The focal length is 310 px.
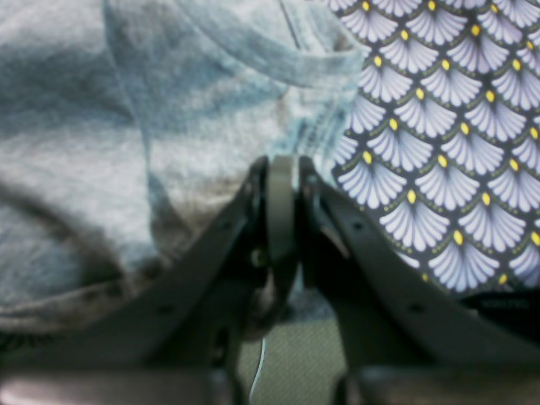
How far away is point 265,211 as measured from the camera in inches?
3.86

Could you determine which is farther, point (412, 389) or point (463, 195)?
point (463, 195)

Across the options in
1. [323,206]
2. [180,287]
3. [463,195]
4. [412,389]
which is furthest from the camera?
[463,195]

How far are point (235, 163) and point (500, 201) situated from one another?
135mm

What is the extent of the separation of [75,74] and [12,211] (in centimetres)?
5.3

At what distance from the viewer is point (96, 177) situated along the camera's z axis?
4.45 inches

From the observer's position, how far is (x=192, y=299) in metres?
0.061

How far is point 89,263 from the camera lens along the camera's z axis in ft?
0.352

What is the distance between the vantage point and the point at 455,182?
0.494ft

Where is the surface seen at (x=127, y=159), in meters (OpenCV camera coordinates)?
(-0.051, -0.016, 0.117)

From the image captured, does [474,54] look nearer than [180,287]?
No

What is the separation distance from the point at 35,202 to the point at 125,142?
3.4 cm

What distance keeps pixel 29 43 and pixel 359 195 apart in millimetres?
141

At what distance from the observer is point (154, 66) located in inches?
4.88

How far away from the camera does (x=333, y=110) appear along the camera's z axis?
0.126m

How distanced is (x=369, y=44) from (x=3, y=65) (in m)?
0.166

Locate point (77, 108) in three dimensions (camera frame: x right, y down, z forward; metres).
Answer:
(-0.068, -0.034, 0.116)

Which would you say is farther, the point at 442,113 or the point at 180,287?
the point at 442,113

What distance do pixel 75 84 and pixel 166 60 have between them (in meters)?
0.034

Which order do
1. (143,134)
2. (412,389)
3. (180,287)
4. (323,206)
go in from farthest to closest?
(143,134)
(323,206)
(180,287)
(412,389)

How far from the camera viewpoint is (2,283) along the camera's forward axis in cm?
10.6

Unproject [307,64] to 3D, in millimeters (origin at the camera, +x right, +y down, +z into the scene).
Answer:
(16, -57, 128)

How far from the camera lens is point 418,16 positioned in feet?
0.585
